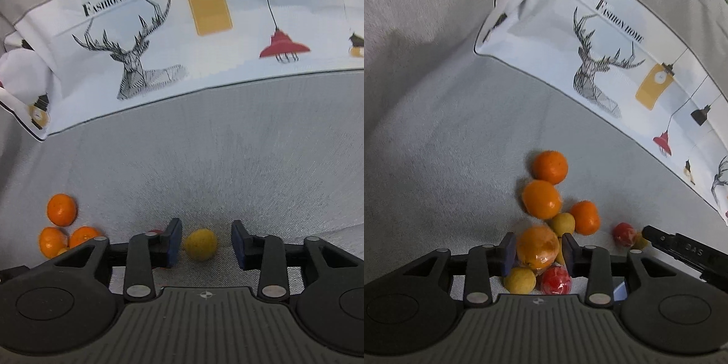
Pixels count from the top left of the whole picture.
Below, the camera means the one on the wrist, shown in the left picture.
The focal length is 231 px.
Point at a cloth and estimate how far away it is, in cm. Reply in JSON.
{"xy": [271, 164], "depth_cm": 21.0}
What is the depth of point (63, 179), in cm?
27.7
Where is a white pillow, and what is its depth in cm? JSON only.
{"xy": [240, 41], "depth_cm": 32.2}
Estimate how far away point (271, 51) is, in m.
0.308
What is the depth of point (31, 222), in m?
0.251
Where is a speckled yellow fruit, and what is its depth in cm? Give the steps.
Position in the image: (200, 244)
Opposite edges: (184, 251), (217, 240)
Span in pixels = sqrt((217 - 184)^2 + (251 - 240)^2) = 35 px
Physical span: about 2.8 cm
Distance from the camera = focal length * physical span / span in pixels = 231 * 2.8 / 35 = 18.5 cm
